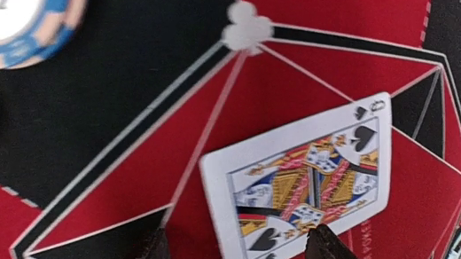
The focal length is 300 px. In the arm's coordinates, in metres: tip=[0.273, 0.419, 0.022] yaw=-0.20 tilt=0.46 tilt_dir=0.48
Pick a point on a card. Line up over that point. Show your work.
Card: pixel (309, 172)
Spot straight below the gripper: (229, 228)
Error right in the image ≈ 0.033 m
Error up in the image ≈ 0.016 m
Image right, in the arm's axes = (cos(yaw), sin(yaw)) = (cos(-0.20), sin(-0.20)) = (0.980, -0.199)
Image up, in the arm's axes = (-sin(yaw), cos(yaw)) = (0.199, 0.980)
Move = error right · image right + error up · image up = 0.033 · (0.980, -0.199) + 0.016 · (0.199, 0.980) = (0.036, 0.009) m
New position = tip + move = (0.273, 0.419) + (0.036, 0.009) = (0.309, 0.428) m
Length of the move = √(0.036² + 0.009²) = 0.037 m
Lined up to begin with (within 0.02 m)? 0.037 ≥ 0.02, so no
